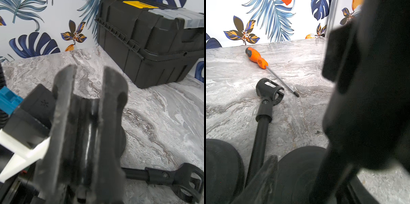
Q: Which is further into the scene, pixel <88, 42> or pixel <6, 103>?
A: Pixel <88, 42>, by depth.
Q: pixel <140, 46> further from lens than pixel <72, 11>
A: No.
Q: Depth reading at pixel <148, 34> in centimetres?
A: That's 34.8 cm.
